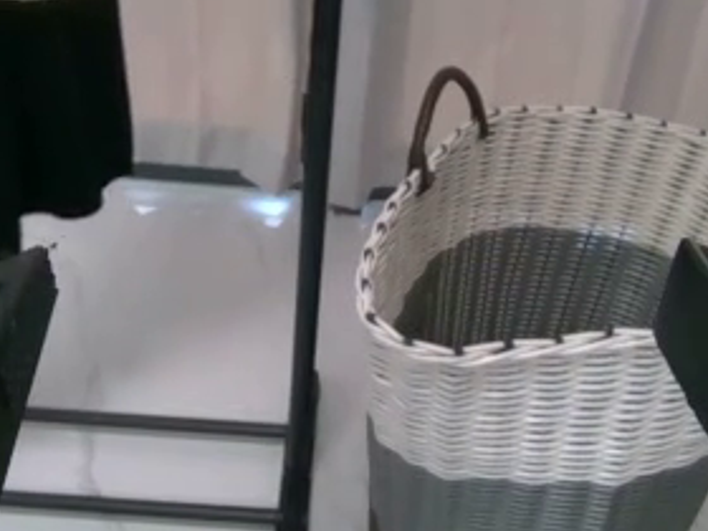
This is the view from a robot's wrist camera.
estimated 3D distance, the point at (329, 228) to the point at (190, 421):
0.583 m.
the point at (190, 421) z distance from camera:
1.056 m.
depth at the point at (491, 279):
0.983 m.
farther from viewpoint the point at (329, 228) vs the point at (484, 142):
The point at (329, 228).
the point at (335, 231) depth (from camera):
1.546 m.
camera range to the point at (109, 297):
1.292 m.
the point at (178, 421) z-depth:
1.056 m.
